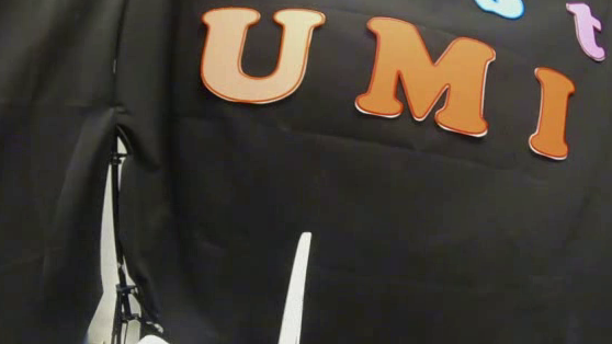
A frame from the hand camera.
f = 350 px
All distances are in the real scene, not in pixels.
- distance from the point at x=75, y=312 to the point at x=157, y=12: 44.6 in
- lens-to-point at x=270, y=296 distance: 38.9 in
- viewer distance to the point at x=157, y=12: 36.3 in
